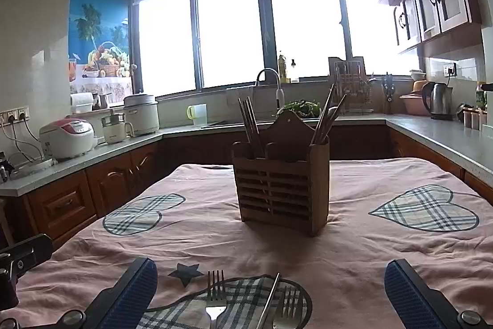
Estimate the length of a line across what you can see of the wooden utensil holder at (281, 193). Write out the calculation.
Real span ≈ 15.7 cm
Edges: (236, 189), (329, 188)
Span in the image = √((329 − 236)² + (189 − 188)²) = 93 px
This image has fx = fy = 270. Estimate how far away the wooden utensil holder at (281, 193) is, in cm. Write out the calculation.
Distance = focal length × real span / span in the image = 270 × 15.7 / 93 = 45.6 cm
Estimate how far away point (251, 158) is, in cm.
47.7
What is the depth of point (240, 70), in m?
2.28
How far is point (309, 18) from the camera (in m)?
2.04
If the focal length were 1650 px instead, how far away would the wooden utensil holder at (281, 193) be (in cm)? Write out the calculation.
Distance = focal length × real span / span in the image = 1650 × 15.7 / 93 = 278.5 cm
